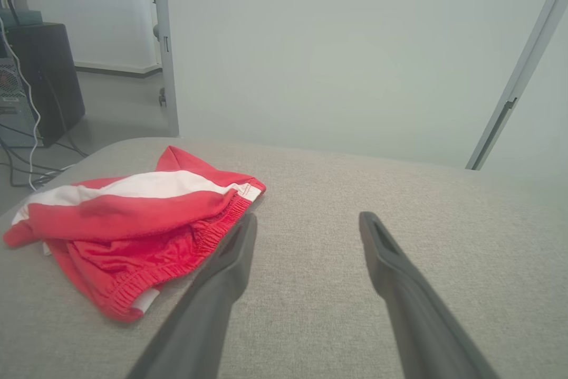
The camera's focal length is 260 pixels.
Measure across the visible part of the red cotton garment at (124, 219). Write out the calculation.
Actual span ≈ 18.0 cm
Endpoints: (72, 282), (183, 151)
Span in the image = sqrt((183 - 72)^2 + (282 - 151)^2) = 172 px
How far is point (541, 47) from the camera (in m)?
0.71
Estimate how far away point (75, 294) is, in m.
0.20
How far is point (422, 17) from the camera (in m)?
0.66
